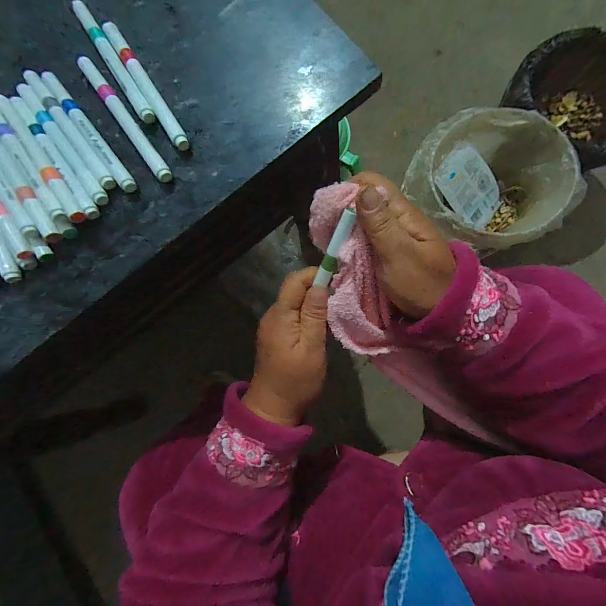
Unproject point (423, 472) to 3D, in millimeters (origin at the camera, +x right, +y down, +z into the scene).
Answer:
(113, 160, 276)

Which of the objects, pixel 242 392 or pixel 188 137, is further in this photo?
pixel 242 392

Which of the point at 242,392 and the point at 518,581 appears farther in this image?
the point at 242,392

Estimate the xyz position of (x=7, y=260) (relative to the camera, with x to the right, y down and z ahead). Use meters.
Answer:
(-0.239, -0.034, 0.237)

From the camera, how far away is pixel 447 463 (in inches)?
10.98

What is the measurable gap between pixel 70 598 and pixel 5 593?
5.97 inches

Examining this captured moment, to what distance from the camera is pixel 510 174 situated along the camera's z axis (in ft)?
2.147

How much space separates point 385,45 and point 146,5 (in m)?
0.861

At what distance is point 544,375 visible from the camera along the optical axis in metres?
0.207

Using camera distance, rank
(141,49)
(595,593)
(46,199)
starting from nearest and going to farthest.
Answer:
(595,593) < (46,199) < (141,49)

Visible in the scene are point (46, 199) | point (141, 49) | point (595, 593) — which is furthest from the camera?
point (141, 49)

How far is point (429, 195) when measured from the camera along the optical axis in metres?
0.581

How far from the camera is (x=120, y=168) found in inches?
9.23

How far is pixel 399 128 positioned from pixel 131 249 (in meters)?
0.887

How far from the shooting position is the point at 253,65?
0.789 feet

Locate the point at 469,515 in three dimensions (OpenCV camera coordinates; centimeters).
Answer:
(10.7, 13.7, 18.9)

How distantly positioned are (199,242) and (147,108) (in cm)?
15.7

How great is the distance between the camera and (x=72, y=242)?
0.236 meters

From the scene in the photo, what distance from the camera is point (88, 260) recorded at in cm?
23.7

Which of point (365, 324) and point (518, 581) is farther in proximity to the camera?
point (365, 324)

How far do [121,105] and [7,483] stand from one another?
3.137 feet

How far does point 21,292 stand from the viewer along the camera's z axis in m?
0.243
